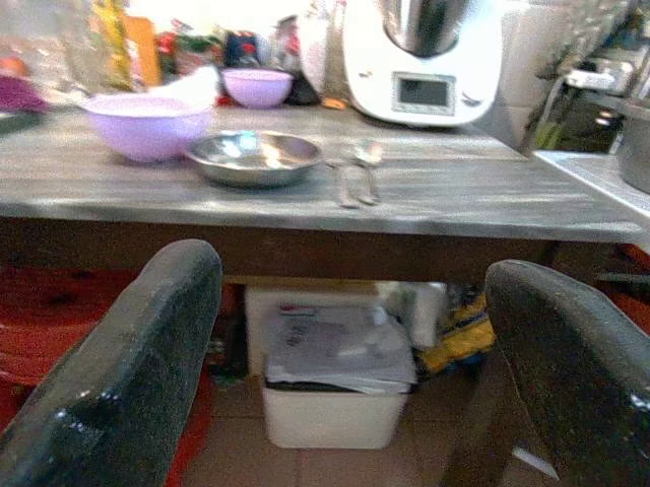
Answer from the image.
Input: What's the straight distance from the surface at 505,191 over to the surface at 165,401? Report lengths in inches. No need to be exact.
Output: 20 in.
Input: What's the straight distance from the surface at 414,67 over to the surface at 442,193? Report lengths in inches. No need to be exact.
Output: 16 in.
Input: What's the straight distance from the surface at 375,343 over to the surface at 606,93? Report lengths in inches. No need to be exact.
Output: 27 in.
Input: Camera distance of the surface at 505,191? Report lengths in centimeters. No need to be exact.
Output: 50 cm.
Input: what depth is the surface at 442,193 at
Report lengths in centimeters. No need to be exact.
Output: 48 cm.
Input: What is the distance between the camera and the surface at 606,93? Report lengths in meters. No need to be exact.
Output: 0.81 m.
